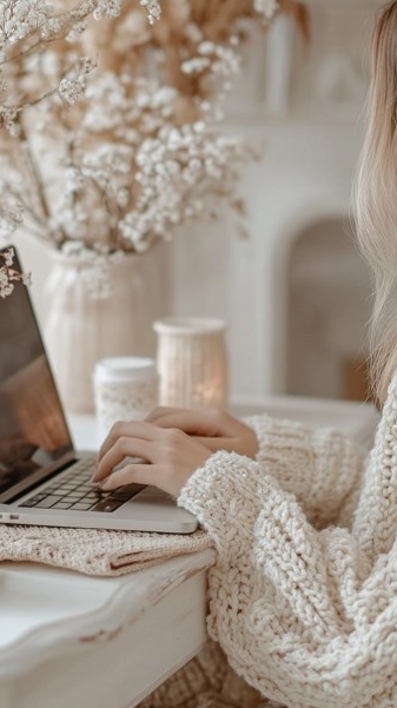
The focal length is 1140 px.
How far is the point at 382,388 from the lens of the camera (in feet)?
3.92

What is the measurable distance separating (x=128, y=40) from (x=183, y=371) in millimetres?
479

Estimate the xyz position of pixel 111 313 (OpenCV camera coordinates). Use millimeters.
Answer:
(-132, -61, 1727)

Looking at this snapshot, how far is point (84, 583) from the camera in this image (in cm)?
93

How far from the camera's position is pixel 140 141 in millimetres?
1664

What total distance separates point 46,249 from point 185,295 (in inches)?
19.5

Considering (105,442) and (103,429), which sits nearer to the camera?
(105,442)

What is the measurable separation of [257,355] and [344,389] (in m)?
0.32

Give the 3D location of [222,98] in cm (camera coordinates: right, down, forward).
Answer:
(3, -36, 161)

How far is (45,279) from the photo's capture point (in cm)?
198

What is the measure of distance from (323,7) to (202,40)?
472 mm

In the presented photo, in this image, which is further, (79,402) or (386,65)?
(79,402)

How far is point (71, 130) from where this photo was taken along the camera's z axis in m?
1.64

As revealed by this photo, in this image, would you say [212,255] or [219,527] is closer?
[219,527]

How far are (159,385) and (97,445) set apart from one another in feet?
0.38

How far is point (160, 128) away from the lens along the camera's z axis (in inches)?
66.1

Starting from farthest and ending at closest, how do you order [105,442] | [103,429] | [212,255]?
1. [212,255]
2. [103,429]
3. [105,442]

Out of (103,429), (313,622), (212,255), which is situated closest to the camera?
(313,622)

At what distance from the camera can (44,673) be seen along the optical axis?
0.84m

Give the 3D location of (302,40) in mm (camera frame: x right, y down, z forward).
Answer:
(190, -575, 2096)

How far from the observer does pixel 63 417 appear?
1.34 m

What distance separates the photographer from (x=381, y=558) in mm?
1013

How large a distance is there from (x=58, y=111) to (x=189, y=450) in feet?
2.17
